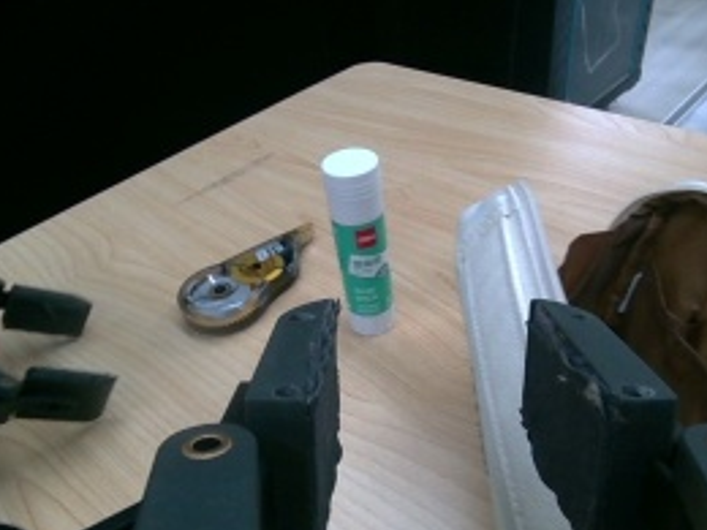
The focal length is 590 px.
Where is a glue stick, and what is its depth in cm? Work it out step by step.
Pixel: (352, 178)
Edge pixels: (337, 245), (388, 236)
Size in pixels = sqrt((388 - 337)^2 + (245 - 236)^2) = 52 px
True size ≈ 2.4 cm
Depth = focal length * true size / size in pixels = 590 * 2.4 / 52 = 27.2 cm
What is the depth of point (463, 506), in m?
0.24
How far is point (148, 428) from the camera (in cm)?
28.2
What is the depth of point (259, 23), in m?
1.25
